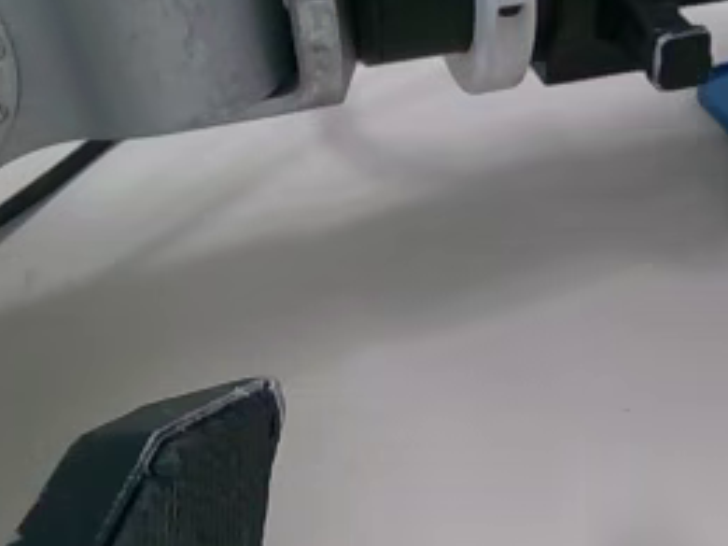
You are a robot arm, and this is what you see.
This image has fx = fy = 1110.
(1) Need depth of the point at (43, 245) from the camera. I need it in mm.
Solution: Its depth is about 318 mm.
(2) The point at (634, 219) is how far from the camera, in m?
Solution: I'd say 0.287 m.
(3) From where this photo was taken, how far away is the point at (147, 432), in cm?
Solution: The point at (147, 432) sits about 8.2 cm away.
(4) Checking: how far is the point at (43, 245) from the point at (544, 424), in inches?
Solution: approx 6.2 in
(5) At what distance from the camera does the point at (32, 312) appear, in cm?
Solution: Somewhere near 29.1 cm.
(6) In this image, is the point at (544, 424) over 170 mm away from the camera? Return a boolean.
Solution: True
